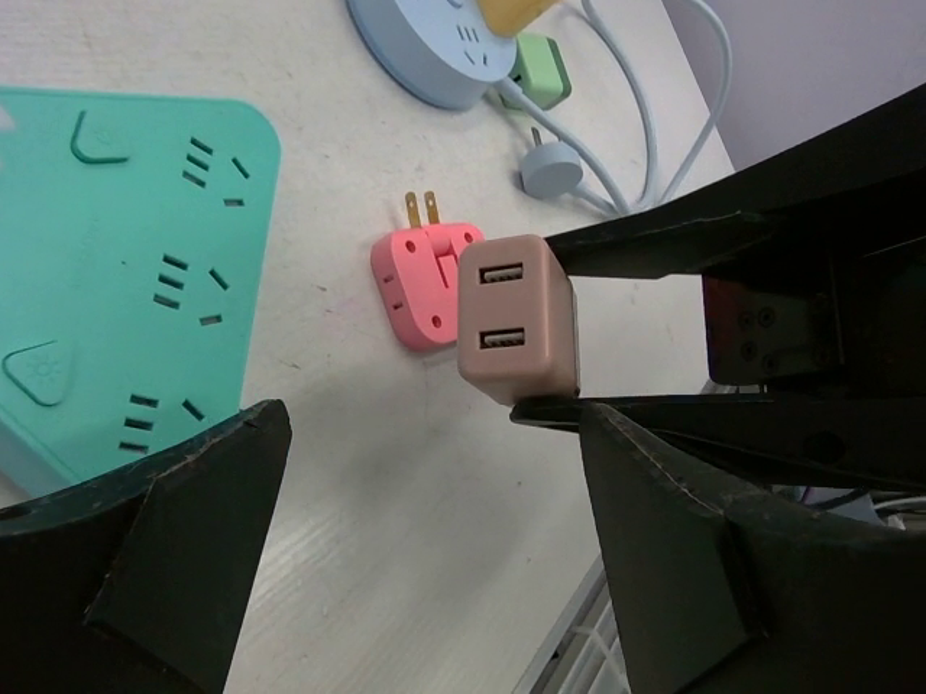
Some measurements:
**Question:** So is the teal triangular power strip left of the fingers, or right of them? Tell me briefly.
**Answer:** Pretty sure it's left.

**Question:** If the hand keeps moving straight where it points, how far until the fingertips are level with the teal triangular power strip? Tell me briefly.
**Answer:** About 0.052 meters, forward only.

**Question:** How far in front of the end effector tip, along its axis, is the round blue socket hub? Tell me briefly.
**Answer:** Roughly 0.213 meters.

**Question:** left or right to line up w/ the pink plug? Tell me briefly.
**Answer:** The pink plug? left.

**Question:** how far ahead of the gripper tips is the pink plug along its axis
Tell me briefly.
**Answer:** Roughly 0.112 meters ahead of the tips.

